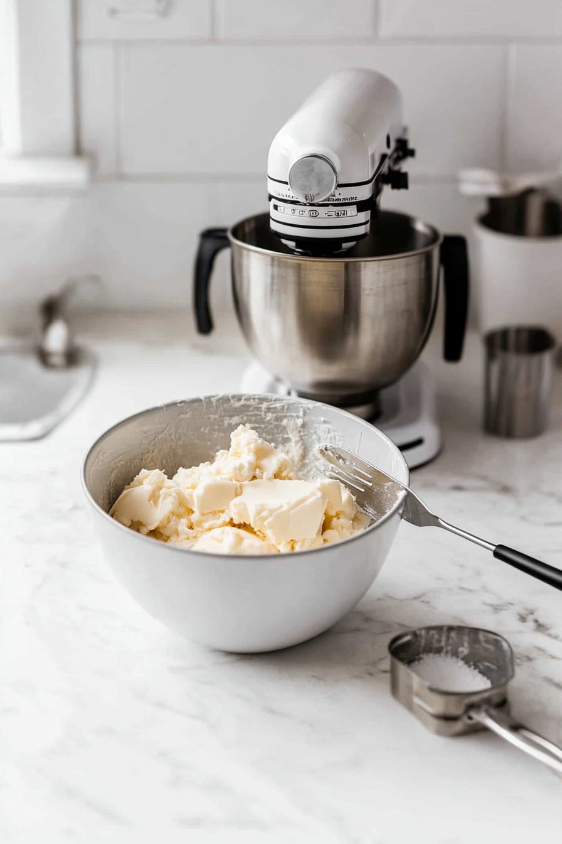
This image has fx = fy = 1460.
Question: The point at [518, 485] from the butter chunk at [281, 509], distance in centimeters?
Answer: Close to 36 cm.

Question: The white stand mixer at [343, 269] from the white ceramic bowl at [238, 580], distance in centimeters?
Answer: Close to 39 cm.

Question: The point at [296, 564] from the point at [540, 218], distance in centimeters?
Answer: Close to 77 cm.

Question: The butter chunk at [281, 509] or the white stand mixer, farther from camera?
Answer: The white stand mixer is farther.

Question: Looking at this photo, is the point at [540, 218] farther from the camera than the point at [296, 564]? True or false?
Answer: true

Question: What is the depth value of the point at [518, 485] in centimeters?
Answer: Approximately 142 cm.

